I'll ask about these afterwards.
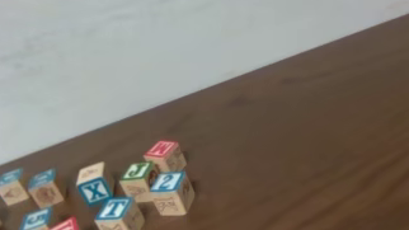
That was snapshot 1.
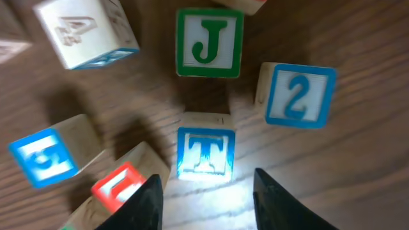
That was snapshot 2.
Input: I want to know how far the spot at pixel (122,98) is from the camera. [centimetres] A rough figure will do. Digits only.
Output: 14
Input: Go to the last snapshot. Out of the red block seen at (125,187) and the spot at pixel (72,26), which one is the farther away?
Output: red block seen at (125,187)
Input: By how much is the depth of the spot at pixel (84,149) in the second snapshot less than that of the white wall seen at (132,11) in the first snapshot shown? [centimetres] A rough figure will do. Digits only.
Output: 44
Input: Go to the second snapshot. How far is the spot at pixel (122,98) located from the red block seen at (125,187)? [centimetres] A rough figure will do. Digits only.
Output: 6
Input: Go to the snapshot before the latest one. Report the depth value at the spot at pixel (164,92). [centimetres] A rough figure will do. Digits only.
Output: 62
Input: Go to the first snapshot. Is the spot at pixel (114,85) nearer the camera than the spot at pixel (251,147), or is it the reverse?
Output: spot at pixel (251,147)
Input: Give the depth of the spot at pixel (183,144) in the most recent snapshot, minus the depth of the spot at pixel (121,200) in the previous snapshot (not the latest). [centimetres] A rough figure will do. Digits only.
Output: -27
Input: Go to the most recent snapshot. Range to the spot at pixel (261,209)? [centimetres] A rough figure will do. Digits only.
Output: 9
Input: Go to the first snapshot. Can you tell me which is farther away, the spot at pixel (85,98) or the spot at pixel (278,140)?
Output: spot at pixel (85,98)
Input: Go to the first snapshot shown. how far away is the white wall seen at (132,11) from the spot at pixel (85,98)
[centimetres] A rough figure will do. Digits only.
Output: 14
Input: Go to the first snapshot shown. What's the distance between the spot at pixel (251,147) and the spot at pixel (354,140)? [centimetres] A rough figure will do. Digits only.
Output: 11
